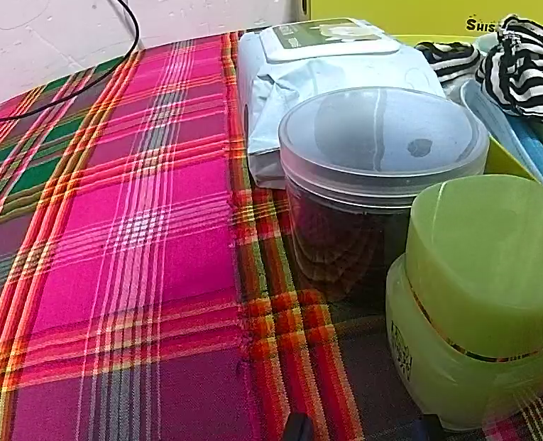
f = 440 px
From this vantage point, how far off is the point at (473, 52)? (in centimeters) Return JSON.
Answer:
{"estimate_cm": 23.4}
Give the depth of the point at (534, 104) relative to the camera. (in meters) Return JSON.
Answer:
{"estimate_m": 0.169}
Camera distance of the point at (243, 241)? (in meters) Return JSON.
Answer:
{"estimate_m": 0.194}
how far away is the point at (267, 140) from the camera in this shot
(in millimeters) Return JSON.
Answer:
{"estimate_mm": 191}
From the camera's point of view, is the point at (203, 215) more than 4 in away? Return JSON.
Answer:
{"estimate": true}
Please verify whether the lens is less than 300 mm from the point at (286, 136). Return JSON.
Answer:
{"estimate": true}
